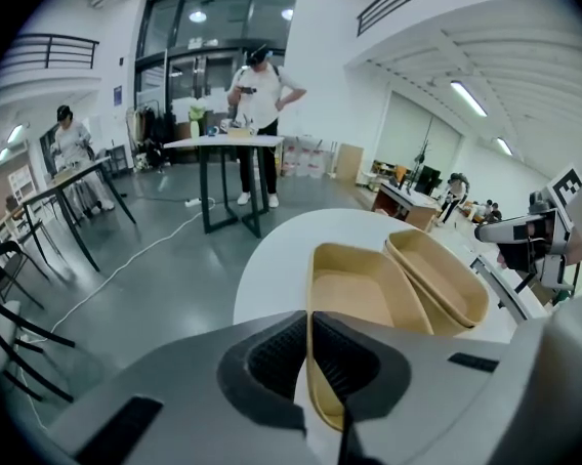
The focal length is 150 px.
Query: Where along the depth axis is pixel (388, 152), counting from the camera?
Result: 322.5 centimetres
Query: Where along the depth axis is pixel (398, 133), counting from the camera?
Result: 293.5 centimetres
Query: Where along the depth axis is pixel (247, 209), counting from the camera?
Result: 167.5 centimetres
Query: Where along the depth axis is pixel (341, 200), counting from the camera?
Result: 219.2 centimetres
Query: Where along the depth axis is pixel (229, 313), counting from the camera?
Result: 78.6 centimetres
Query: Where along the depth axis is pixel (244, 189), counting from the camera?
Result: 179.5 centimetres
